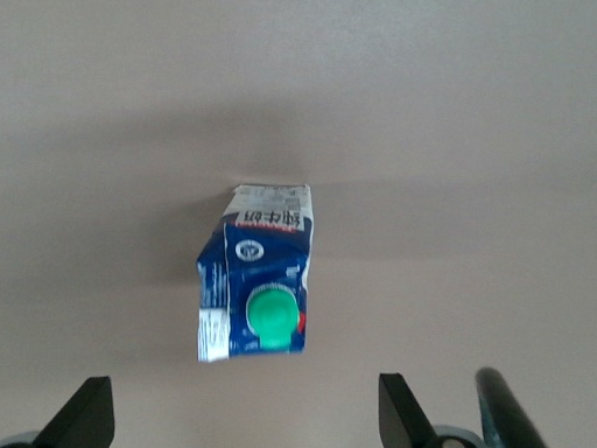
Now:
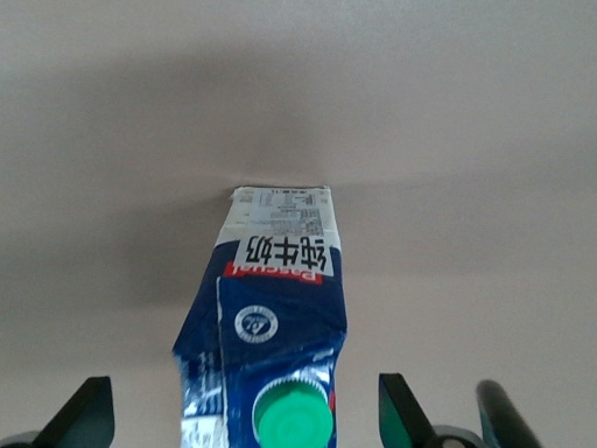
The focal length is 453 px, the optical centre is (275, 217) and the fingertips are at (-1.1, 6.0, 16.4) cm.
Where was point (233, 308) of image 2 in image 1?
[234, 241]
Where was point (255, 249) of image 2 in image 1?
[250, 215]
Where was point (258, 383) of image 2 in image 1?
[250, 286]
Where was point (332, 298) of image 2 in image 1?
[302, 239]
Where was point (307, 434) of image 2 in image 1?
[281, 320]
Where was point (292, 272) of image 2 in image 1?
[275, 226]
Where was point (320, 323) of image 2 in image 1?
[291, 250]
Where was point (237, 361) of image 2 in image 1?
[237, 271]
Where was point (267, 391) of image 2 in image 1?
[256, 292]
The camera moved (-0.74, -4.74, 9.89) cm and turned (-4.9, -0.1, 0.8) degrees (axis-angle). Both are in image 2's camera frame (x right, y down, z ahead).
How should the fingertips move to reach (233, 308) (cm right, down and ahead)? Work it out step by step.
In image 1: (234, 241)
Lens distortion: small
With the camera's turn undone = (234, 241) rotated by (4.9, 0.1, -0.8) degrees = (235, 203)
Shift in y = 203 - 308 = -105 px
Pixels from centre = 203 - 217 = -14 px
Depth = (focal length * move down - pixels from centre * move ahead) / shift = (453 * (-4.74) - (-14) * 9.89) / (-105) = (-2147.22 - (-138.46)) / (-105) = -2008.76 / (-105) = 19.1 cm
Right of the camera = (x - centre x) * depth / focal length = (233 - 275) * 19.1 / 453 = -1.8 cm
Down from the camera = (y - centre y) * depth / focal length = (308 - 217) * 19.1 / 453 = 3.8 cm
Offset = (right, down, depth) - fingertips = (-1.8, 3.8, 19.1) - (-1.1, 6.0, 16.4) = (-0.7, -2.2, 2.7) cm
Is that point where the fingertips would close? no
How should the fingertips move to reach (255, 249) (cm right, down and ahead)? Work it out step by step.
In image 1: (250, 215)
Lens distortion: small
With the camera's turn undone = (250, 215) rotated by (4.9, 0.1, -0.8) degrees = (250, 176)
Shift in y = 176 - 249 = -73 px
Pixels from centre = 176 - 217 = -41 px
Depth = (focal length * move down - pixels from centre * move ahead) / shift = (453 * (-4.74) - (-41) * 9.89) / (-73) = (-2147.22 - (-405.49)) / (-73) = -1741.73 / (-73) = 23.9 cm
Right of the camera = (x - centre x) * depth / focal length = (255 - 275) * 23.9 / 453 = -1.1 cm
Down from the camera = (y - centre y) * depth / focal length = (249 - 217) * 23.9 / 453 = 1.7 cm
Offset = (right, down, depth) - fingertips = (-1.1, 1.7, 23.9) - (-1.1, 6.0, 16.4) = (0.0, -4.3, 7.5) cm
Is that point where the fingertips would close? no
